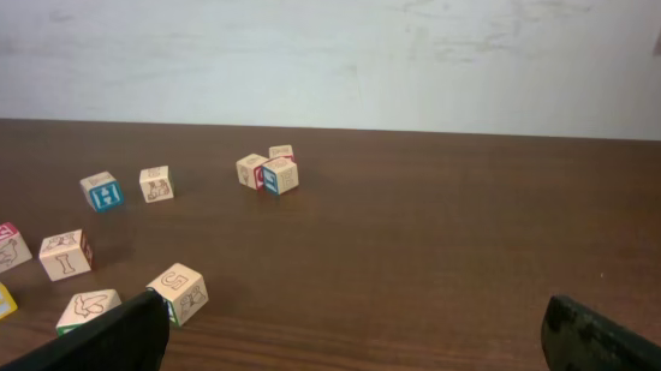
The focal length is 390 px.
Check whether the bird block at (179, 285) sits less than 11 centimeters away from the jaw tips.
=> nope
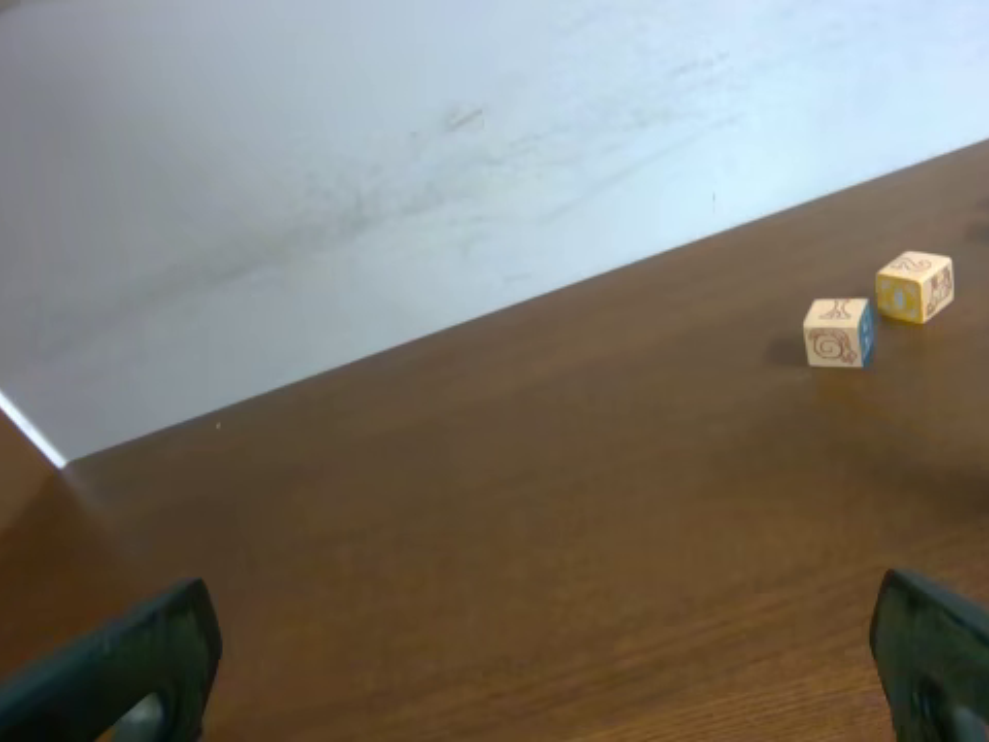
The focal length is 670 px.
Check whether the bird block at (915, 279) sits less than 87 centimeters away from the jaw tips.
=> yep
